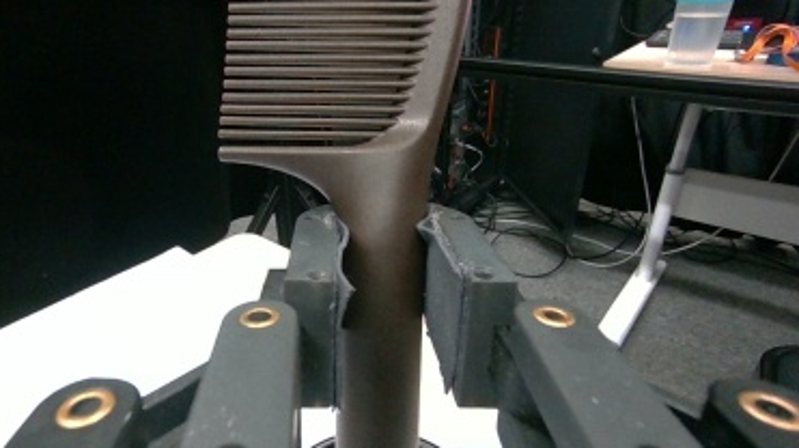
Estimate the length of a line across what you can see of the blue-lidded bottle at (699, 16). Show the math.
Physical size ≈ 8.5 cm
Edges: (678, 8), (724, 26)
Apparent size = √((724 − 678)² + (26 − 8)²) = 49 px
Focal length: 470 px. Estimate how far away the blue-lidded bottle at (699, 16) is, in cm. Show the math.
Distance = focal length × physical size / apparent size = 470 × 8.5 / 49 = 81.5 cm
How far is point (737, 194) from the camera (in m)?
1.22
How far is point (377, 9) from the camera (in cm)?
9.1
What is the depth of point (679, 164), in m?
1.24
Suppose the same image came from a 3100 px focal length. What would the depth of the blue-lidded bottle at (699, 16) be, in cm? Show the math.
Distance = focal length × physical size / apparent size = 3100 × 8.5 / 49 = 537.8 cm
